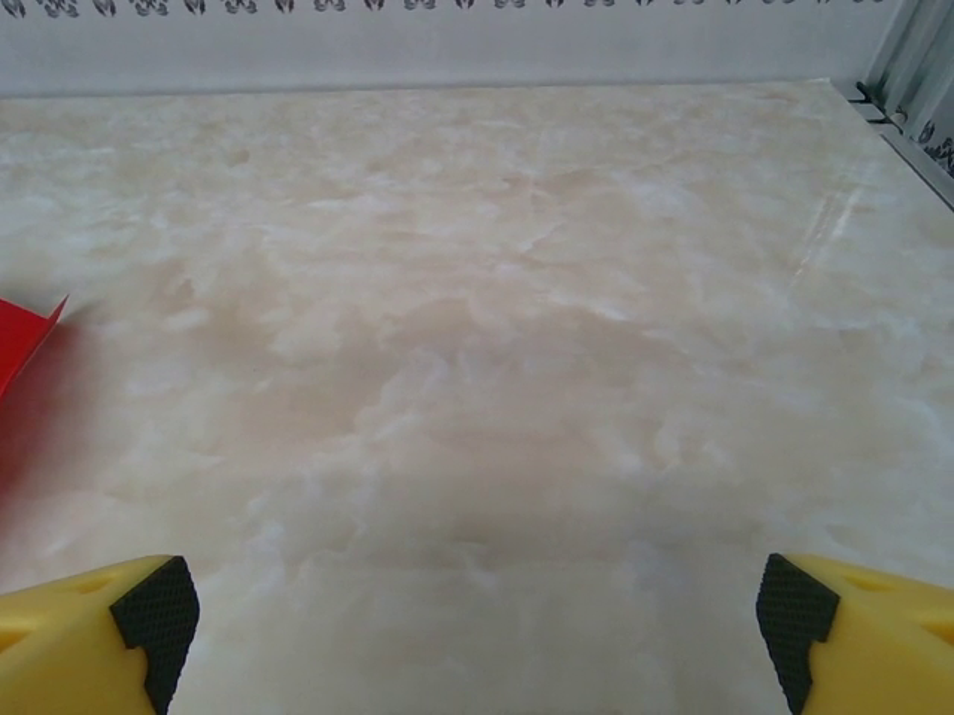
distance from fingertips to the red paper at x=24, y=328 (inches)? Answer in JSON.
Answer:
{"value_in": 9.3}
